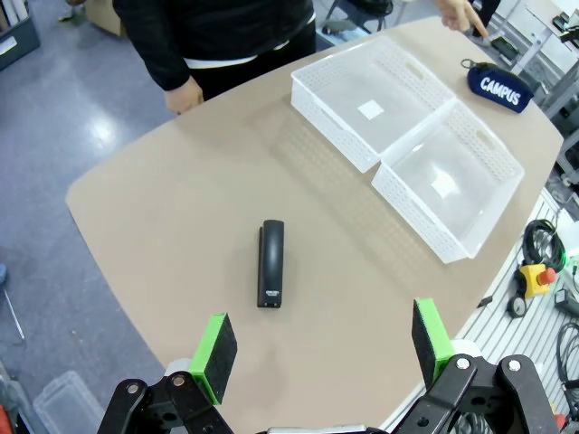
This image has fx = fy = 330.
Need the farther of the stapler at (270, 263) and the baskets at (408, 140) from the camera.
The baskets.

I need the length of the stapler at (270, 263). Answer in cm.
11.7 cm.

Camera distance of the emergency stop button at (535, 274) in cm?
64.7 cm.

